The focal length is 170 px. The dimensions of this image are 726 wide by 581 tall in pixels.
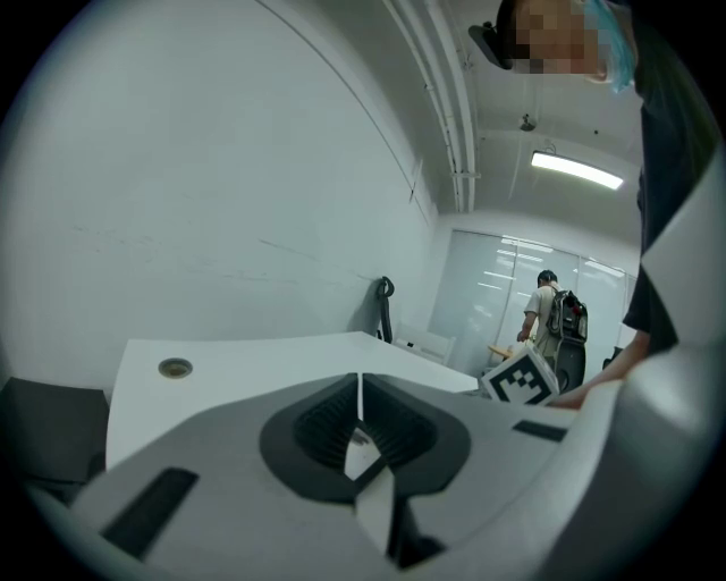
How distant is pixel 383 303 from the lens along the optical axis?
131.0 cm

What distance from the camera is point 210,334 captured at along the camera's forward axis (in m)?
0.510

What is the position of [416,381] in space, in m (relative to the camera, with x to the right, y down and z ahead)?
(0.171, 0.279, 0.479)

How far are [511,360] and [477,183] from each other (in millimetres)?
3523

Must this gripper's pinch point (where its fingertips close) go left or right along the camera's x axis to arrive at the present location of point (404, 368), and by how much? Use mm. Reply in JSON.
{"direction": "right", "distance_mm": 144}

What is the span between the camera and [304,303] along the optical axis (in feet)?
2.829

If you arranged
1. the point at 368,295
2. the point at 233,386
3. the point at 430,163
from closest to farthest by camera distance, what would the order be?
the point at 233,386 → the point at 368,295 → the point at 430,163

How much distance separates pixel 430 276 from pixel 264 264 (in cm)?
247.0

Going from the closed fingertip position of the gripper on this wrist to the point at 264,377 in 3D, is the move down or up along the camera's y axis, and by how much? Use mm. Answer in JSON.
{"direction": "down", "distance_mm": 124}

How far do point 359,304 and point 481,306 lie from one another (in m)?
2.015

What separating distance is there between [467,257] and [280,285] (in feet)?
8.711

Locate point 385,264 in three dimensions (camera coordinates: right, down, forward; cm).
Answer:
(20.9, -23.3, 148.3)

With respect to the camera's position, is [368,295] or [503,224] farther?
[503,224]

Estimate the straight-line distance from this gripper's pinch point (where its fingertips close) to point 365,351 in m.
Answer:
0.555

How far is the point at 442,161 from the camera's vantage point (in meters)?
2.342

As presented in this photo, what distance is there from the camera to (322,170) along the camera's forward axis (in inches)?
29.42

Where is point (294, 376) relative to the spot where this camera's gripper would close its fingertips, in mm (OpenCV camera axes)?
(-158, 137, 237)

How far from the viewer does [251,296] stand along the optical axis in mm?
626

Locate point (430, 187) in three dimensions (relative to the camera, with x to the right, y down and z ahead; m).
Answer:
(0.970, -1.458, 2.099)

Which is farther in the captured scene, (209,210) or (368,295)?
(368,295)

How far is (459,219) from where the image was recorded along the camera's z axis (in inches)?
97.91

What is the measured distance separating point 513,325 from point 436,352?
206.1 cm

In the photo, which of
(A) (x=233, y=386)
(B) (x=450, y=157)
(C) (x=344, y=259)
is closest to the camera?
(A) (x=233, y=386)

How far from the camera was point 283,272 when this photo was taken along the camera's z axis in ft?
2.376

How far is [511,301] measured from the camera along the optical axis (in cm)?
201.9

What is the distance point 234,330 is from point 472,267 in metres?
2.862

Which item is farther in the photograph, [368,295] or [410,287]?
[410,287]
